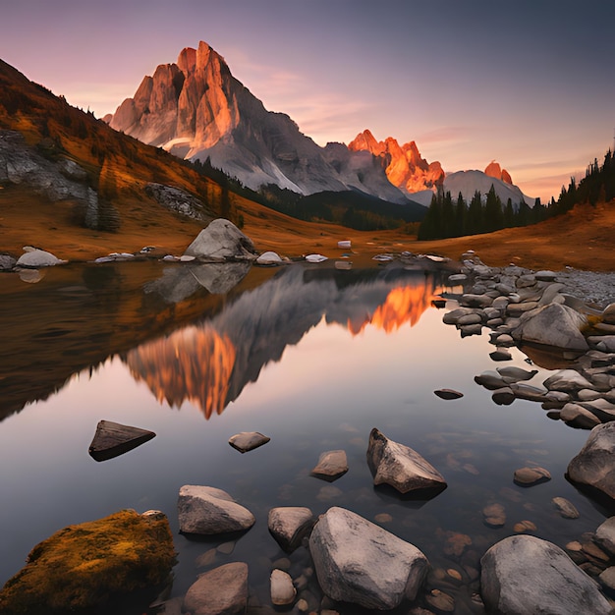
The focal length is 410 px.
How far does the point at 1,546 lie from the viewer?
4.99 m

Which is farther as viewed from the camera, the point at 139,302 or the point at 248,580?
the point at 139,302

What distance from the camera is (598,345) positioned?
12828mm

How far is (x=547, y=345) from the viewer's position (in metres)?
14.3

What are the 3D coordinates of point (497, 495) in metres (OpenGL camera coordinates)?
(2.76, -2.73, -6.02)

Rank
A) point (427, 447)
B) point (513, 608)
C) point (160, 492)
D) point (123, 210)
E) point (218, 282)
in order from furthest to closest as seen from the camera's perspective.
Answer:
point (123, 210), point (218, 282), point (427, 447), point (160, 492), point (513, 608)

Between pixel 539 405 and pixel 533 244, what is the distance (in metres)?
55.6

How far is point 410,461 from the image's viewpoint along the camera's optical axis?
6.41 m

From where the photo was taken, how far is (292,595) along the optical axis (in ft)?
13.9

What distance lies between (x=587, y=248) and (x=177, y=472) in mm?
57618

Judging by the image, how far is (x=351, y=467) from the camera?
6832 millimetres

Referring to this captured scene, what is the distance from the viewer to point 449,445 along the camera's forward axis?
7629mm

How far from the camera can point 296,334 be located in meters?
18.1

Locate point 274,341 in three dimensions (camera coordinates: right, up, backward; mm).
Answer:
(-1319, -1358, -16594)

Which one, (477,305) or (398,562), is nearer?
(398,562)

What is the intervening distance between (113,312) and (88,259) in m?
31.4

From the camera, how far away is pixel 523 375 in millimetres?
11258

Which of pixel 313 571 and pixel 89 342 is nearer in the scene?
pixel 313 571

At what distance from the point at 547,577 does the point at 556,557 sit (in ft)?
0.89

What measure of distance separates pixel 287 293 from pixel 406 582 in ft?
85.1

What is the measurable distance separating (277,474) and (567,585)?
4.01 m

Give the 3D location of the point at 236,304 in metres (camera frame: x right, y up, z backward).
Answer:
(-4.18, 0.20, -24.28)

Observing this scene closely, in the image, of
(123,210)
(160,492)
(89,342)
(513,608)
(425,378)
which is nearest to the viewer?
(513,608)
